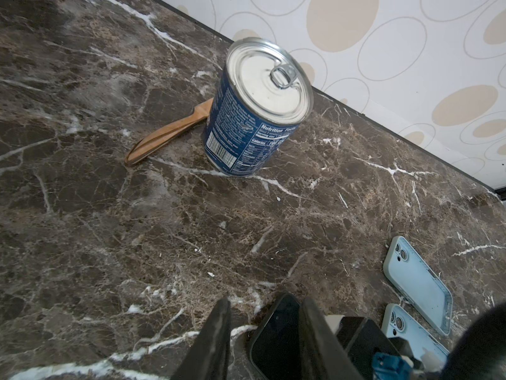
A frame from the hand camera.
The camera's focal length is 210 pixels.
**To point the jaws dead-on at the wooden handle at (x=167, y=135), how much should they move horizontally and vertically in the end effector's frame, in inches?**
It's 4.2 inches to the left and 1.2 inches up in the gripper's frame.

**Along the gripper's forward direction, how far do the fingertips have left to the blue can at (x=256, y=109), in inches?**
I'd say 4.6 inches.

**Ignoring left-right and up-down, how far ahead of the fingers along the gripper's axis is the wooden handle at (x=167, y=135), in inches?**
Roughly 7.0 inches.

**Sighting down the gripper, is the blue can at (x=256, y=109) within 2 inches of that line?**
nope

